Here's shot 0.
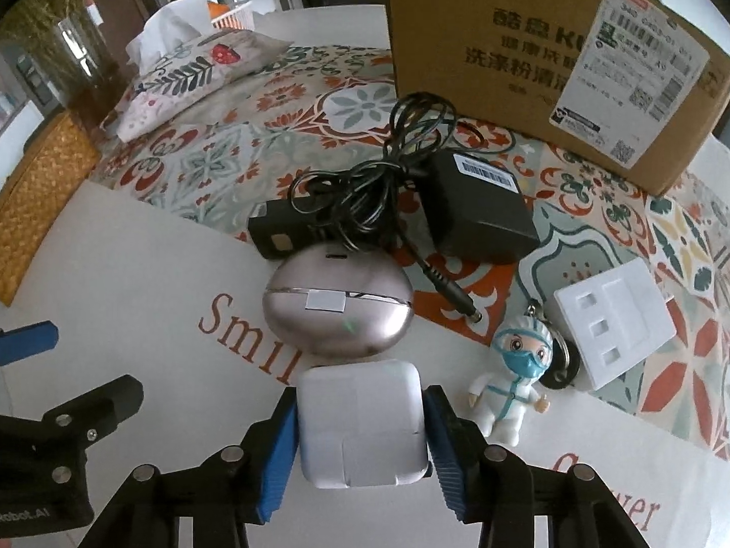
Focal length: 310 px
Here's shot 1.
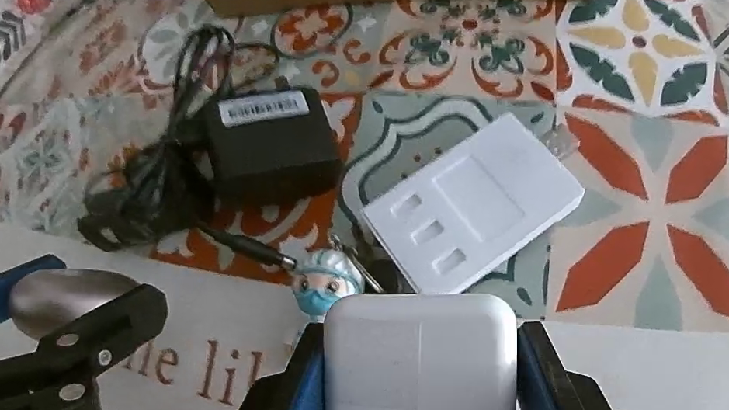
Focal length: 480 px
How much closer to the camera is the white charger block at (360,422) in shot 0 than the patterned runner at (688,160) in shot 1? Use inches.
3.8
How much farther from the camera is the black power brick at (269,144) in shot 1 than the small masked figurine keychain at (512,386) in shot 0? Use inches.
3.1
